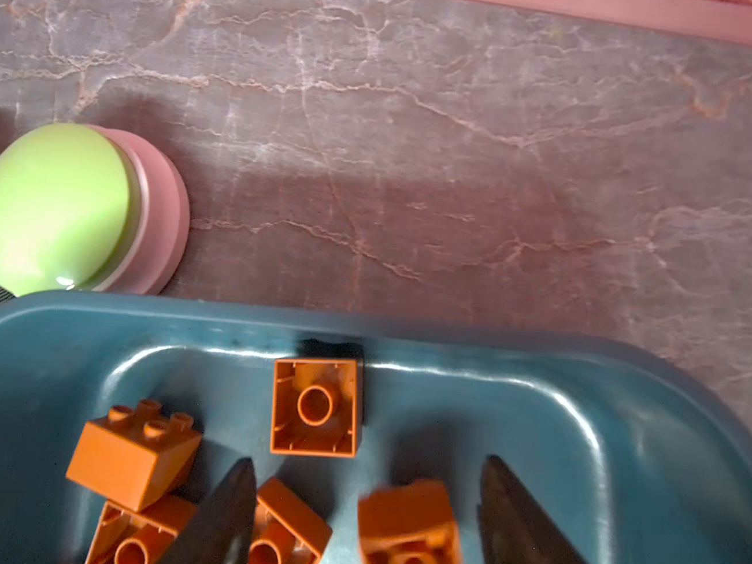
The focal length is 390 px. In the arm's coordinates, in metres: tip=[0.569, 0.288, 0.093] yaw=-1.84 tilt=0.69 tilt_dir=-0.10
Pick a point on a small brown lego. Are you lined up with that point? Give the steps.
Small brown lego: at (409, 534)
Where the gripper would land if lowered straight down: (379, 428)
Gap right in the image ≈ 0.012 m
Gap up in the image ≈ -0.021 m
Image right, in the arm's axes = (cos(yaw), sin(yaw)) = (cos(-1.84), sin(-1.84)) = (-0.266, -0.964)
Image up, in the arm's axes = (-sin(yaw), cos(yaw)) = (0.964, -0.266)
Move = gap right × image right + gap up × image up = 0.012 × (-0.266, -0.964) + (-0.021) × (0.964, -0.266) = (-0.023, -0.006) m
Target = tip + move = (0.569, 0.288) + (-0.023, -0.006) = (0.546, 0.282) m
Length of the move = √((-0.023)² + (-0.006)²) = 0.024 m
Lined up (within 0.02 m)? 0.024 ≥ 0.02, so no
